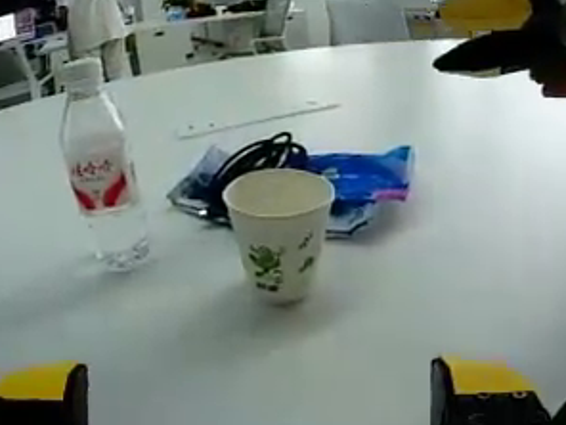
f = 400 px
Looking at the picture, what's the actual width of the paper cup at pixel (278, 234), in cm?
6.1 centimetres

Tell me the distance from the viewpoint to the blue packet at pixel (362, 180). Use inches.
15.2 inches

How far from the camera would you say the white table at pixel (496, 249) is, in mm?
316 millimetres

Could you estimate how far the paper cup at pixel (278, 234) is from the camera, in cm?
25.1 centimetres

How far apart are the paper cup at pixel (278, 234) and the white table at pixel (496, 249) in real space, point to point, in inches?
8.4 inches

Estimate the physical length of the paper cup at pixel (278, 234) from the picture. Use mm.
97 millimetres

